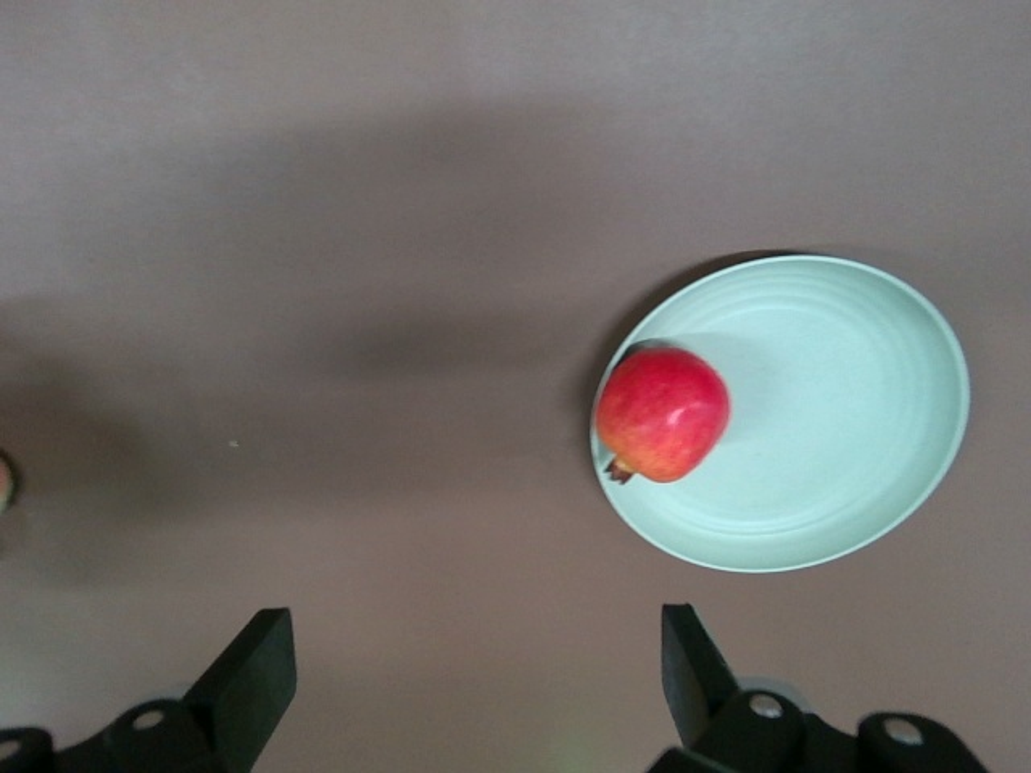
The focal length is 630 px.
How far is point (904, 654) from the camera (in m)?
0.490
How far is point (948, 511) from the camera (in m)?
0.430
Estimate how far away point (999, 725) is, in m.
0.514
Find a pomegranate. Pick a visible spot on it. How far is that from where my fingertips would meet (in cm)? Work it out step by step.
Where the fingertips would meet: pixel (478, 616), depth ≈ 16.4 cm
Pomegranate: pixel (664, 414), depth ≈ 33.9 cm
Ahead = object depth - fingertip depth = 33.9 - 16.4 = 17.5 cm
Right of the fingertips ≈ 9.0 cm
Down from the fingertips ≈ -4.6 cm
Total distance = √(ahead² + right² + down²) = √(17.5² + 9.0² + (-4.6)²) = 20.2 cm
